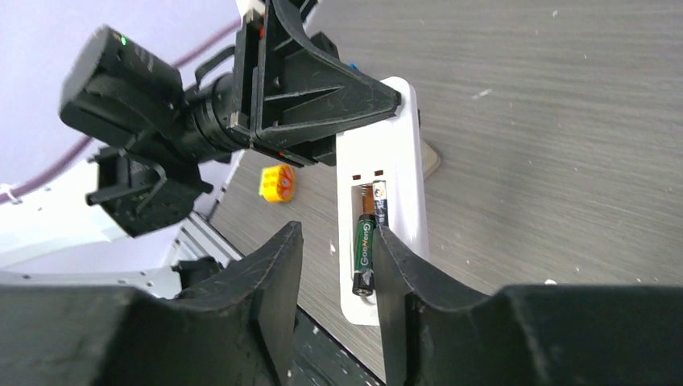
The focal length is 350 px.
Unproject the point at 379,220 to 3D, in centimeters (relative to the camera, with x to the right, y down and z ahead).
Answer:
(1.8, 1.3, 17.6)

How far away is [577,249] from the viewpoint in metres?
0.336

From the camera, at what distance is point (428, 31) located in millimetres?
529

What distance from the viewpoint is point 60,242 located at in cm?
29.1

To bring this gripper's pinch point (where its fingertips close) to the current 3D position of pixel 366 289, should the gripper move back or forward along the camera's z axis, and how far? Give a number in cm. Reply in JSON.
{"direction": "forward", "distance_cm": 2.3}

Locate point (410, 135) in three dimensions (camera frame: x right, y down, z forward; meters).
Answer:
(0.035, -0.031, 0.181)

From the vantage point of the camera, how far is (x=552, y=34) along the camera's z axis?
0.413m

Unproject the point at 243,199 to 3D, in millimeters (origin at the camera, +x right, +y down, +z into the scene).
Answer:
(-195, 9, 678)

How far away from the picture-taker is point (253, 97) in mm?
210

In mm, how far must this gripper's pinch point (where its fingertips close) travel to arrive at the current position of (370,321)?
55

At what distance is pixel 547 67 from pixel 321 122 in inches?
13.75

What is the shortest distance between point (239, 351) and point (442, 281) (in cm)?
4.9

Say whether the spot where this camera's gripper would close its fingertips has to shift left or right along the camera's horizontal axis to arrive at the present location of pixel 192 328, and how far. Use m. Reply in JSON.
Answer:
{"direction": "left", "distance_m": 0.017}

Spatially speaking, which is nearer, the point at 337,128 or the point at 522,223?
the point at 337,128

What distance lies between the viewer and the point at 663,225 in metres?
0.304

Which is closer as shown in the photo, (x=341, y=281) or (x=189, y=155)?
(x=341, y=281)

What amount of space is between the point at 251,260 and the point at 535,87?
42.2 centimetres

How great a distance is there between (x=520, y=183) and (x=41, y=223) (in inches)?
17.79

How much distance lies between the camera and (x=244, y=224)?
65.4 centimetres

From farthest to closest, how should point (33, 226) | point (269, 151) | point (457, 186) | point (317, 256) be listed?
point (317, 256)
point (457, 186)
point (33, 226)
point (269, 151)

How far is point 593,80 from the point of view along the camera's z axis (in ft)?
1.218

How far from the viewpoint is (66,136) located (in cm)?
57.4

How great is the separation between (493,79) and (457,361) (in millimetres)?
460

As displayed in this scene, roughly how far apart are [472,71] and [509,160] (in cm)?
14.2

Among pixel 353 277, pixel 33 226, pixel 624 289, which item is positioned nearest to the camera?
pixel 624 289

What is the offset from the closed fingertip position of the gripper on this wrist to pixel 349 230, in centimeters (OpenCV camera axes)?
(0.6, 0.2, 3.4)
